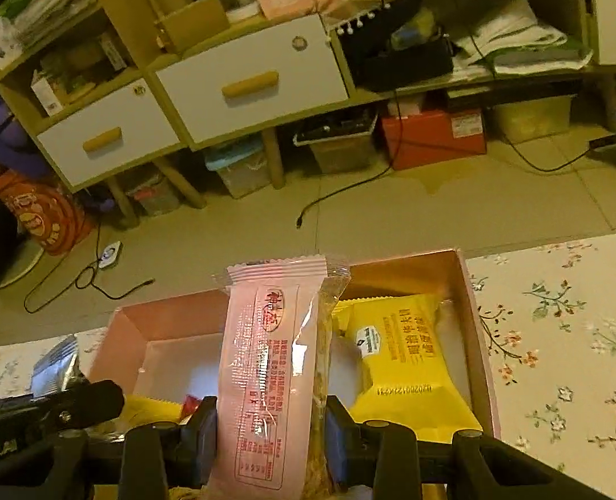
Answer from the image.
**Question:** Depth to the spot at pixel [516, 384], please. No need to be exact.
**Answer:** 212 mm

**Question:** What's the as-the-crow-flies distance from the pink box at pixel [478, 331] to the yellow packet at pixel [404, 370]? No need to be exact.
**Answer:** 45 mm

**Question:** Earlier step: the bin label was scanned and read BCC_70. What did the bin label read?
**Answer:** BCC_70

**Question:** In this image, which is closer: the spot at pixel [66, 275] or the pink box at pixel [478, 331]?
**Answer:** The pink box at pixel [478, 331]

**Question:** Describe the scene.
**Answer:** A black gripper holds a long pink and clear snack packet over an open box with yellow packets inside, on a floral-patterned surface. Behind it, a cabinet with white drawers stands on a tiled floor, with storage containers beneath it and loose cables nearby.

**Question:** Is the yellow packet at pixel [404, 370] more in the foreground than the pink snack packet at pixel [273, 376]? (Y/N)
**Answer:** N

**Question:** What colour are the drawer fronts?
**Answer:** The drawer fronts are white.

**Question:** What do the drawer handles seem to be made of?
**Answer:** Light wood

